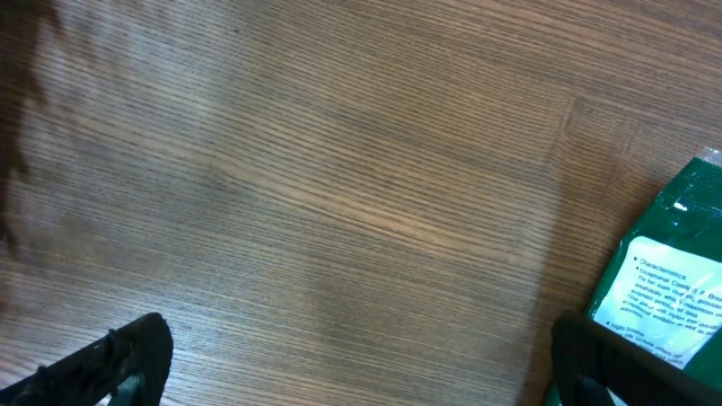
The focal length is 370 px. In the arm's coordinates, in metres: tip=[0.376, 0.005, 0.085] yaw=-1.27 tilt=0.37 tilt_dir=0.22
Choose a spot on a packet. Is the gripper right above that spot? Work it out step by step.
Packet: at (656, 303)
Where the gripper would land: (354, 252)
Error right in the image ≈ 0.153 m
Error up in the image ≈ -0.022 m
Image right, in the arm's axes = (cos(yaw), sin(yaw)) = (cos(-1.27), sin(-1.27)) = (0.296, -0.955)
Image up, in the arm's axes = (-sin(yaw), cos(yaw)) = (0.955, 0.296)
Move = error right * image right + error up * image up = 0.153 * (0.296, -0.955) + (-0.022) * (0.955, 0.296) = (0.024, -0.153) m
Goal = tip + move = (0.376, 0.005) + (0.024, -0.153) = (0.400, -0.148) m
Distance to move = sqrt(0.024^2 + (-0.153)^2) = 0.155 m
Lined up (within 0.02 m)? 0.155 >= 0.02, so no
